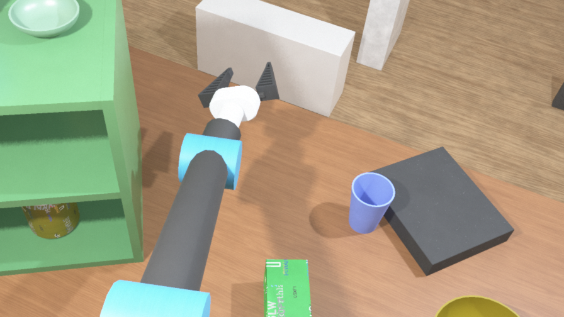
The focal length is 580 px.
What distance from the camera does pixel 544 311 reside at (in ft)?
3.431

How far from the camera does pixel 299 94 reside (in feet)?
8.018

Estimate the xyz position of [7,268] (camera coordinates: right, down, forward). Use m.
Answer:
(-0.468, 0.189, 0.997)

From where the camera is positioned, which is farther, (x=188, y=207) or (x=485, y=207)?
(x=485, y=207)

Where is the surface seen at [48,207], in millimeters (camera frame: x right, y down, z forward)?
(-390, 81, 973)

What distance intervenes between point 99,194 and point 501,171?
6.136ft

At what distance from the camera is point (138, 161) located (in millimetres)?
1095

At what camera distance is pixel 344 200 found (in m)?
1.173

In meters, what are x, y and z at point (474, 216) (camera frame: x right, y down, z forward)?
(0.370, 0.112, 1.120)

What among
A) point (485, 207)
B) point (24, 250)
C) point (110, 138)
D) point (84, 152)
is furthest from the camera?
point (485, 207)

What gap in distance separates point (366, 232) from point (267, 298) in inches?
10.80

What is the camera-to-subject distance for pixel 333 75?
7.546 ft

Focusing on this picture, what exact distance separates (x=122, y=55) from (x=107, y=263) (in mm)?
368

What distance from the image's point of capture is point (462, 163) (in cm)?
236.1

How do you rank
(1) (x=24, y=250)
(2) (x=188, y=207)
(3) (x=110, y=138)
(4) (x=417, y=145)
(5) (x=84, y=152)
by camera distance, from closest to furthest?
(2) (x=188, y=207)
(3) (x=110, y=138)
(5) (x=84, y=152)
(1) (x=24, y=250)
(4) (x=417, y=145)

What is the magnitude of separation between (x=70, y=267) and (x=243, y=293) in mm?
307

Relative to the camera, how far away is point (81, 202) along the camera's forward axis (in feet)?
3.603

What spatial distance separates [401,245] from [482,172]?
135.8 centimetres

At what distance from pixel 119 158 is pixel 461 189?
678mm

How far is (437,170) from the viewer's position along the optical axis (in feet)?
3.901

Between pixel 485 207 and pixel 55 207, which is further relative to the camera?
pixel 485 207

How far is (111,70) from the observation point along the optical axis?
0.781 metres

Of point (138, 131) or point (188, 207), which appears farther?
point (138, 131)
